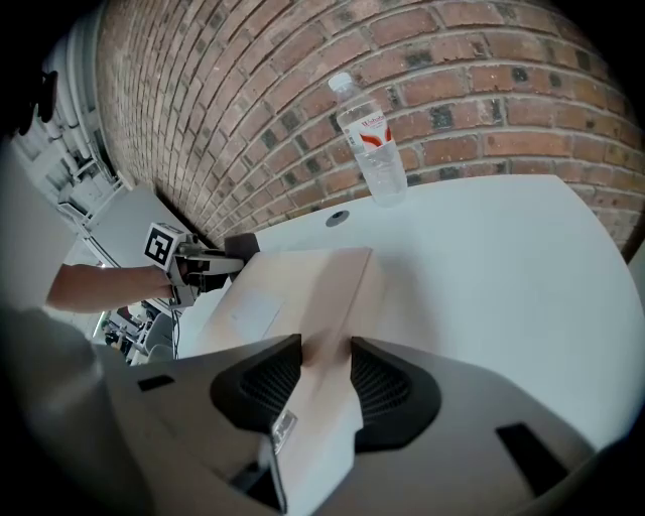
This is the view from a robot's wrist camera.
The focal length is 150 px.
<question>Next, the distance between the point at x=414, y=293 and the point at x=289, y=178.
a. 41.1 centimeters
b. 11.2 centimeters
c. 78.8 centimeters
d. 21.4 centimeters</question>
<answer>a</answer>
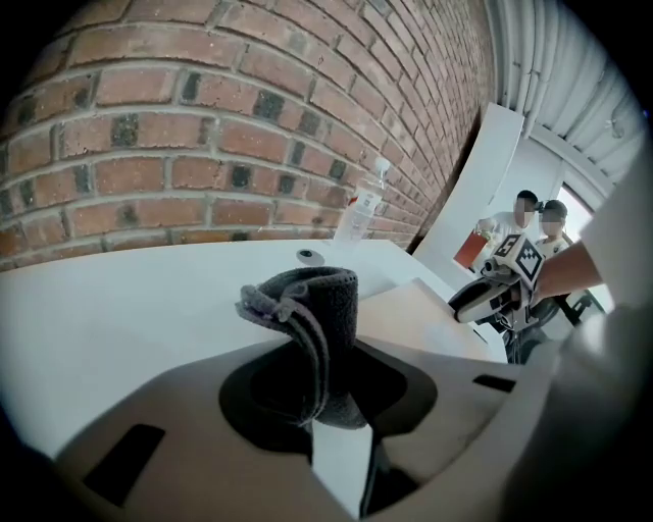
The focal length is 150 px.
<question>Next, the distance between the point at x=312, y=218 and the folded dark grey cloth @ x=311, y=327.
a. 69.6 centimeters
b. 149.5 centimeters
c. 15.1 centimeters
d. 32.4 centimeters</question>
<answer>d</answer>
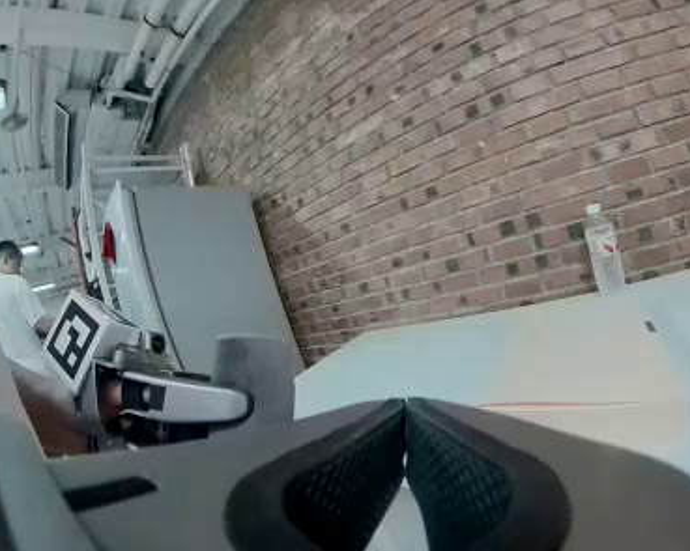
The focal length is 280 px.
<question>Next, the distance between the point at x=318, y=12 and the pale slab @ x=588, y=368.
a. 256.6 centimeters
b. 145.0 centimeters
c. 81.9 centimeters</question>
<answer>b</answer>
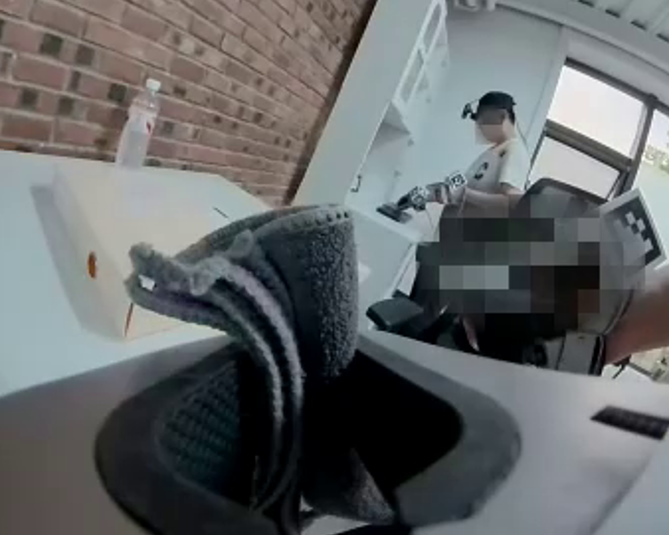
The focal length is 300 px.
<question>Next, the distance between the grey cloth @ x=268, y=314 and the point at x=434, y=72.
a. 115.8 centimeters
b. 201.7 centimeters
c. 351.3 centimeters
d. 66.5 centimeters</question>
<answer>b</answer>
